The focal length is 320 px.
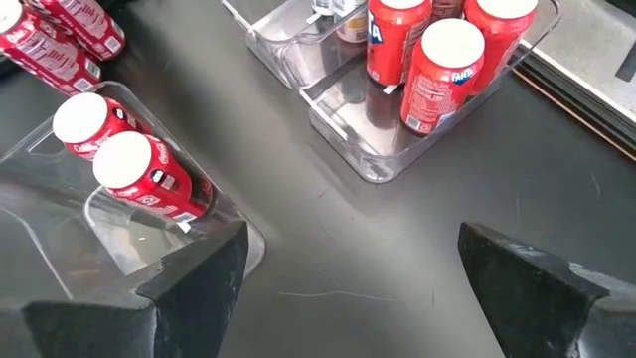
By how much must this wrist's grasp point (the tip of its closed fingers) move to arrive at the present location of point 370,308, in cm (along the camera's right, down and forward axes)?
(3.8, 11.5, 23.2)

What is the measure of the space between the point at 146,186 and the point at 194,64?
26.7 centimetres

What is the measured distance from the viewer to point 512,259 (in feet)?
0.263

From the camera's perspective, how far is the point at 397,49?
1.161 ft

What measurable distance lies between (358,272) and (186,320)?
0.303 metres

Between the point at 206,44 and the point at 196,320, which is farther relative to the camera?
the point at 206,44

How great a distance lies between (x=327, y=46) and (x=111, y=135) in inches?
10.00

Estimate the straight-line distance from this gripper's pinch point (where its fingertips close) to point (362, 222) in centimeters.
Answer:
26.7

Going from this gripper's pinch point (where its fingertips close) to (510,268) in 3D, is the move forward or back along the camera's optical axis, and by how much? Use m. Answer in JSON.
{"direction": "back", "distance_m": 0.028}

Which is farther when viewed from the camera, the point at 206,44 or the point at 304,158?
the point at 206,44

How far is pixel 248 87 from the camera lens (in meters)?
0.455

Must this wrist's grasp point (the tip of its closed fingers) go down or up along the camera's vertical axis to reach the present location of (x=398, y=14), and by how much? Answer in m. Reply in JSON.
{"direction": "up", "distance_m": 0.182}

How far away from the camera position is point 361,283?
350mm

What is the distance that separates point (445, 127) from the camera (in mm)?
368

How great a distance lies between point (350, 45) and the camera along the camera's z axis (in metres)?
0.435

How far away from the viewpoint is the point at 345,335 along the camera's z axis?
33.5cm

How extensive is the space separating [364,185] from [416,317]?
0.507 feet

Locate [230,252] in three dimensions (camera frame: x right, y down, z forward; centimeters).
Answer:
(-2.6, 1.9, 8.8)

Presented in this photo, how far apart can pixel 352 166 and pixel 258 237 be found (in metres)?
0.139

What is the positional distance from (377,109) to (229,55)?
238 mm

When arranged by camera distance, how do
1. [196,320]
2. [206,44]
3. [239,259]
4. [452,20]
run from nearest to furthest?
[196,320]
[239,259]
[452,20]
[206,44]

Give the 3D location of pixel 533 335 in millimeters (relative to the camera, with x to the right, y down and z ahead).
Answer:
(48, 36, 74)

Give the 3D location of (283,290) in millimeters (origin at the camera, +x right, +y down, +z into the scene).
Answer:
(-45, 120, 357)

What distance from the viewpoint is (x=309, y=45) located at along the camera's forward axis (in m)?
0.363

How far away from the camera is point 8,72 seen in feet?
1.683

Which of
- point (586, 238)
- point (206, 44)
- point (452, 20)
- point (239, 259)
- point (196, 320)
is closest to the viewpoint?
point (196, 320)

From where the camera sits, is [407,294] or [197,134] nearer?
[407,294]
